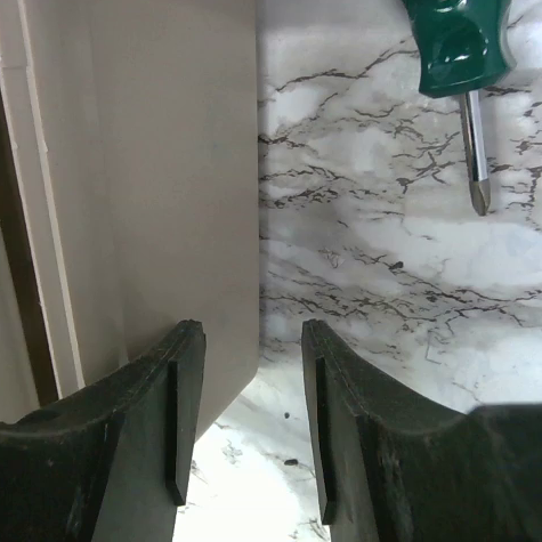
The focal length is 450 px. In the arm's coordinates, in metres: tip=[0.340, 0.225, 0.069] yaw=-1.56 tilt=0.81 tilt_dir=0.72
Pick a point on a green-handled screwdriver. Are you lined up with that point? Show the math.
Green-handled screwdriver: pixel (459, 29)
Where the gripper would land if lowered straight down: (326, 286)
Gap right in the picture ≈ 0.050 m
Gap up in the picture ≈ 0.088 m
Picture right, in the arm's axes = (cos(yaw), sin(yaw)) = (cos(-1.56), sin(-1.56)) = (0.011, -1.000)
Picture up, in the arm's axes = (-sin(yaw), cos(yaw)) = (1.000, 0.011)
Move = gap right × picture right + gap up × picture up = 0.050 × (0.011, -1.000) + 0.088 × (1.000, 0.011) = (0.089, -0.049) m
New position = tip + move = (0.340, 0.225) + (0.089, -0.049) = (0.429, 0.176) m
Distance to move = √(0.089² + (-0.049)²) = 0.102 m
Lined up (within 0.02 m)? 0.102 ≥ 0.02, so no
